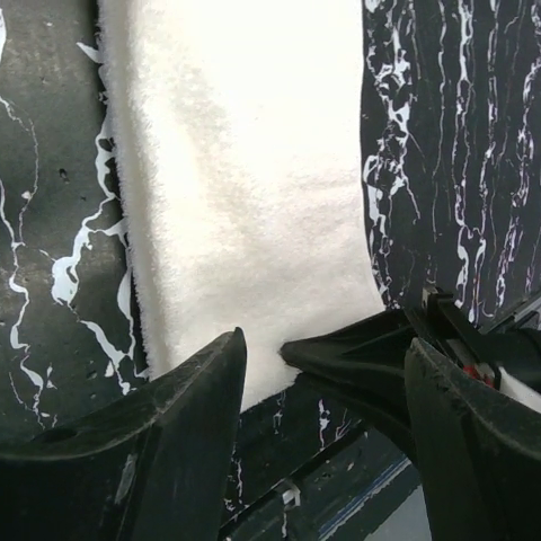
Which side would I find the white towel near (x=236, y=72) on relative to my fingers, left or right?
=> left
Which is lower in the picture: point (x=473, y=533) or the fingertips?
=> point (x=473, y=533)
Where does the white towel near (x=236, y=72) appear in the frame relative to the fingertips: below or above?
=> above
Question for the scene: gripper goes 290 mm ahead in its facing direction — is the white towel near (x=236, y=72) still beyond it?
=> no
